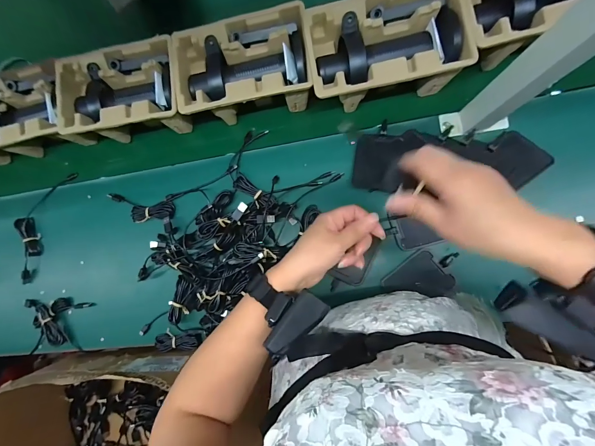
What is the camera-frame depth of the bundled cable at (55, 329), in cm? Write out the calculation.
Edges: (24, 304), (95, 305)
Real size parallel to the image plane ≈ 14.7 cm
Apparent size = sqrt((95 - 24)^2 + (305 - 304)^2) = 71 px
Focal length ≈ 300 px
Depth = focal length * real size / apparent size = 300 * 14.7 / 71 = 62.1 cm
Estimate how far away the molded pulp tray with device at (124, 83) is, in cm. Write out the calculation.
Edges: (56, 109), (171, 82)
Real size parallel to the image plane ≈ 22.3 cm
Apparent size = sqrt((171 - 56)^2 + (109 - 82)^2) = 118 px
Depth = focal length * real size / apparent size = 300 * 22.3 / 118 = 56.7 cm
